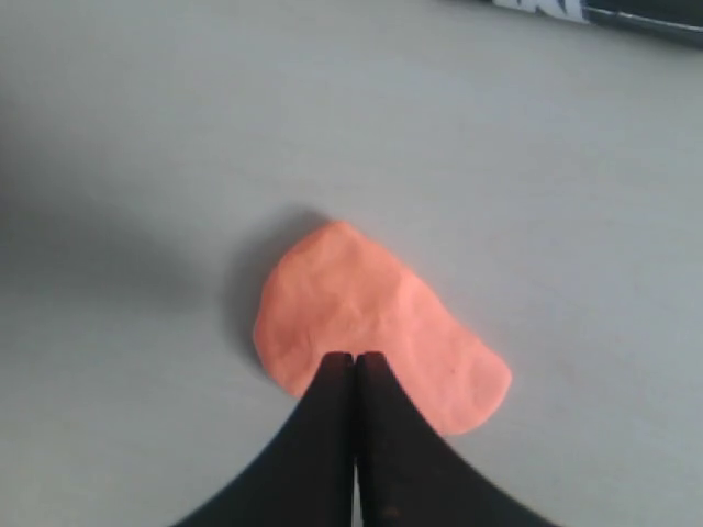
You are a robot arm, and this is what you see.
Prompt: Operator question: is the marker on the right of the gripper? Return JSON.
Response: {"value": true}

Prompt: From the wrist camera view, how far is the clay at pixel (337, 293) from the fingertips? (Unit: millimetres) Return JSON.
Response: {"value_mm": 32}

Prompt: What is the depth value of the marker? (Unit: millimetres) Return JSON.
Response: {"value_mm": 132}

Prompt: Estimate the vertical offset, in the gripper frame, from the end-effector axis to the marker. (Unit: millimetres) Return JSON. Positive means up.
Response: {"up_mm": 78}

